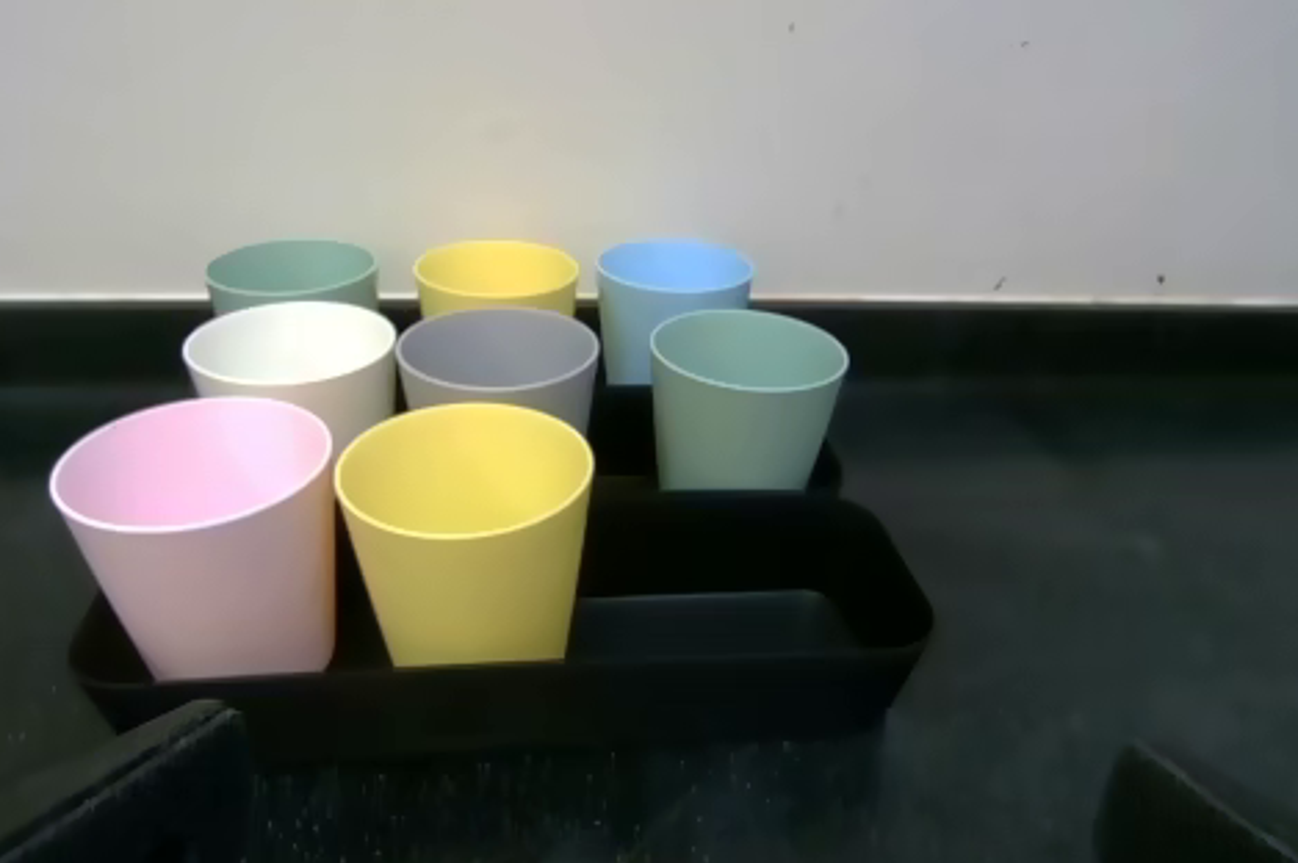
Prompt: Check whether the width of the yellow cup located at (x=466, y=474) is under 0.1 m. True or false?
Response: true

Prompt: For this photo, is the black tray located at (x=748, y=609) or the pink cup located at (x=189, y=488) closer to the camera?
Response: the pink cup

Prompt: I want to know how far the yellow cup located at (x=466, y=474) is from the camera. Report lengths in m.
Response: 0.30 m

